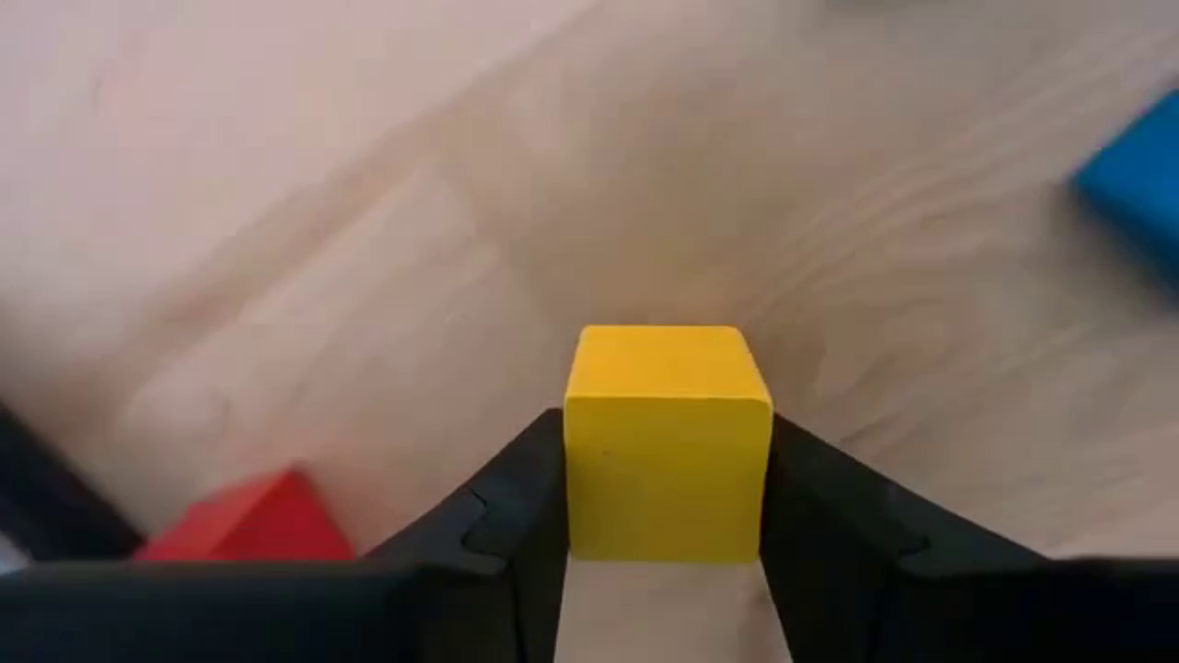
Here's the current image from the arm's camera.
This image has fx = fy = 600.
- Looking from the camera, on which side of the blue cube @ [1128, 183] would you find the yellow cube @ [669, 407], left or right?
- left
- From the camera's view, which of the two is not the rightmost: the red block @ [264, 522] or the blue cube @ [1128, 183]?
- the red block
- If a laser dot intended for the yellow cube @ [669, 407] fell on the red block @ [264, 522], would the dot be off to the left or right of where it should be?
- left
